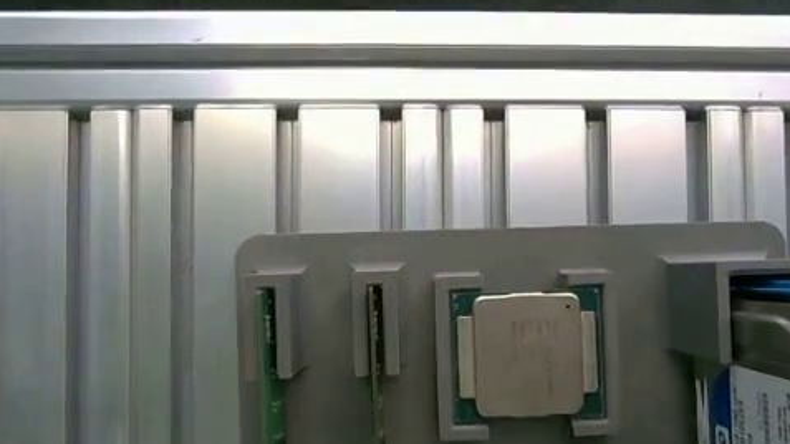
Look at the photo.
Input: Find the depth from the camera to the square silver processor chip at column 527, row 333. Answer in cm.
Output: 22.9 cm
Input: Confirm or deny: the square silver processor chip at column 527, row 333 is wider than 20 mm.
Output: Yes
